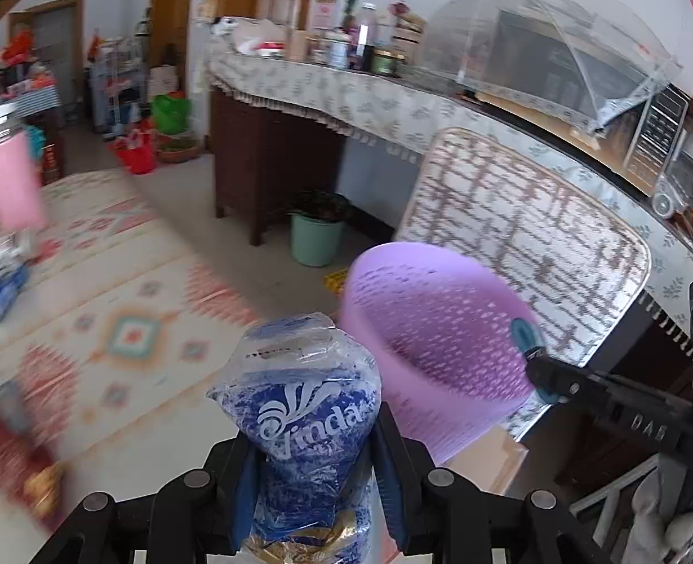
**Question:** What distance separates the spot at (548, 471) from the camera?
**Answer:** 39.1 inches.

**Question:** Give me the depth of the spot at (302, 336).
**Answer:** 4.4 inches.

**Question:** please estimate depth for the spot at (72, 144)
**Answer:** 102.1 inches.

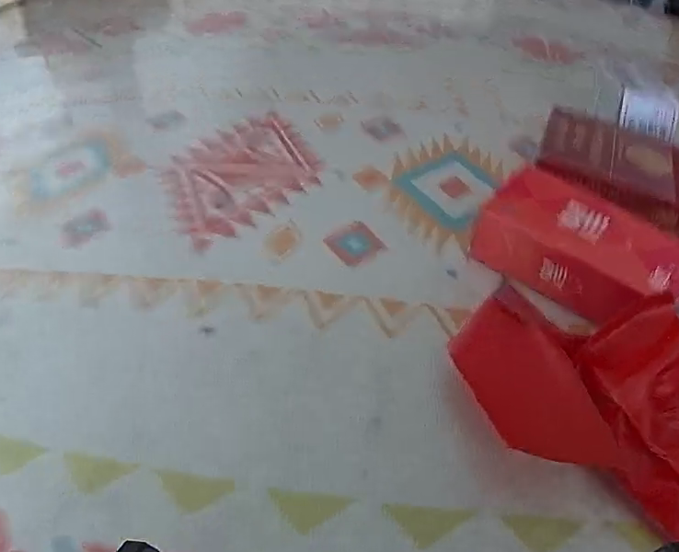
**Question:** What distance separates the spot at (454, 68) from the camera?
**Answer:** 13.4 inches.

**Question:** Give me the depth of the spot at (333, 108).
**Answer:** 11.6 inches.

**Question:** please estimate depth for the spot at (155, 287)
**Answer:** 7.7 inches.

